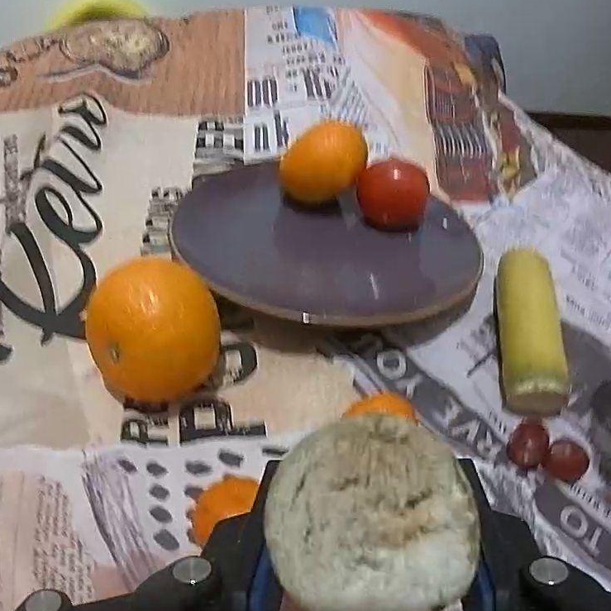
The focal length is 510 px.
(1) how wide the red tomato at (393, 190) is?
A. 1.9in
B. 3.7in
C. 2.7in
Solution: A
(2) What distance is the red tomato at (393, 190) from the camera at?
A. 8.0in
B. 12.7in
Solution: B
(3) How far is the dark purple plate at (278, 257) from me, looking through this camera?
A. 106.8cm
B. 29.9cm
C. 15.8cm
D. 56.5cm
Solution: B
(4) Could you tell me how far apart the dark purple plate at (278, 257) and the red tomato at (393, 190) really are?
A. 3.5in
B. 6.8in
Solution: A
